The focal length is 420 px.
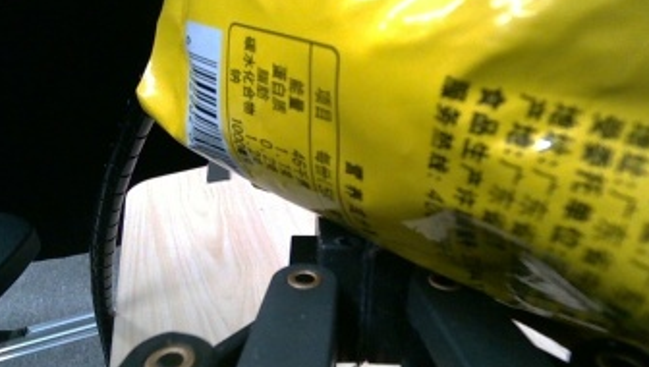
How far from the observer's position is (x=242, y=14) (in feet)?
0.262

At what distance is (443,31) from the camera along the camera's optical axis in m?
0.062

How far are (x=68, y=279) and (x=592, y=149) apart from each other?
145.9 centimetres

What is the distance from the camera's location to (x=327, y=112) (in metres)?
0.075

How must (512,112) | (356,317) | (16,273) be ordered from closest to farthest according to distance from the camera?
(512,112) < (356,317) < (16,273)

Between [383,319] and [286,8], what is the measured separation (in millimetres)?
61

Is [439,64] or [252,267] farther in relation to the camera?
[252,267]

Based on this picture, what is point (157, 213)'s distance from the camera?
13.76 inches

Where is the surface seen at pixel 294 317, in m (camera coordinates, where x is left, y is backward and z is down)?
(0.004, -0.062, 0.020)

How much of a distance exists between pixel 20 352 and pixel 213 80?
4.152 feet

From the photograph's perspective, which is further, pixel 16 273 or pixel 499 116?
pixel 16 273

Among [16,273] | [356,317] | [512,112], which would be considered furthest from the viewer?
[16,273]

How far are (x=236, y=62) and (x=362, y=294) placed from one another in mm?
52

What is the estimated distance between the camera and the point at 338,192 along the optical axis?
8.3 centimetres

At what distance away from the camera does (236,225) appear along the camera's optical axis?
32.8 centimetres

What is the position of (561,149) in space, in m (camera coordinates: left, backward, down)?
(-0.033, -0.060, -0.005)

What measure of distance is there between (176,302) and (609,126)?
0.837 feet

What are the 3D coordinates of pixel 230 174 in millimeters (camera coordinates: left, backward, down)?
(90, -400, -8)

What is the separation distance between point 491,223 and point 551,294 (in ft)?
0.043

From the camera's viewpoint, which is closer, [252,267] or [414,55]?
[414,55]

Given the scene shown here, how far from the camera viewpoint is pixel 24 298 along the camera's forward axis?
3.864 feet

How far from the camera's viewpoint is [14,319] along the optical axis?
110.7 centimetres

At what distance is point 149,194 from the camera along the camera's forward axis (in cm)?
38.0
